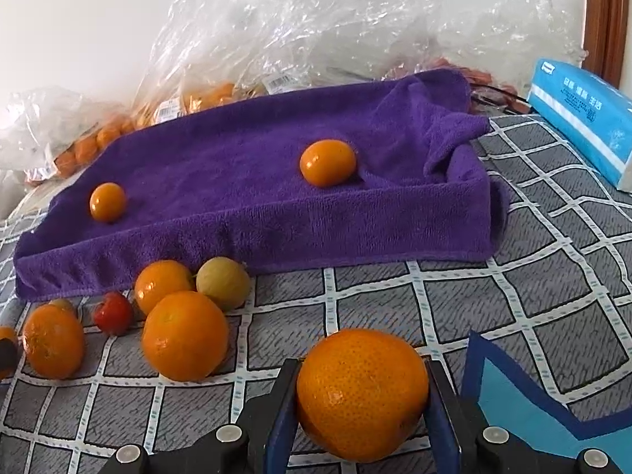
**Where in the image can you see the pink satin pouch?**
I'd need a view that shows the pink satin pouch, and this one doesn't.

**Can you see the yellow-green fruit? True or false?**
true

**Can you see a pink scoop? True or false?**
false

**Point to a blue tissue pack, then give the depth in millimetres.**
(602, 125), 201 mm

